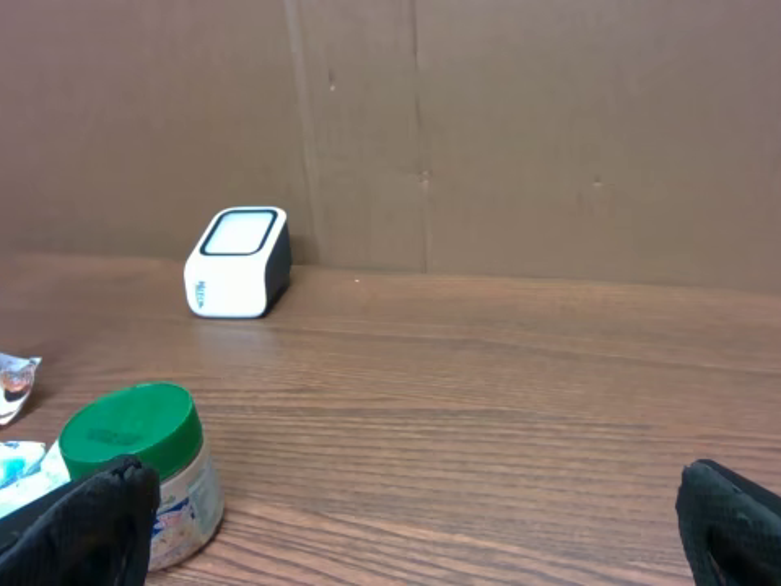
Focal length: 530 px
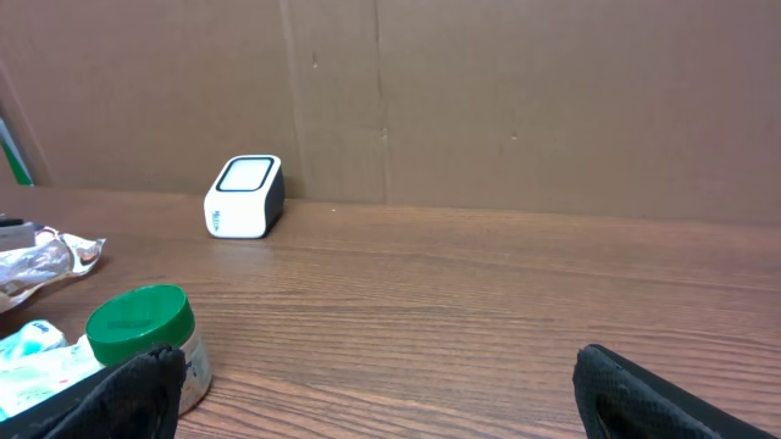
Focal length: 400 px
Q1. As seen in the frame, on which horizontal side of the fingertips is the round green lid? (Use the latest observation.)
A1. left

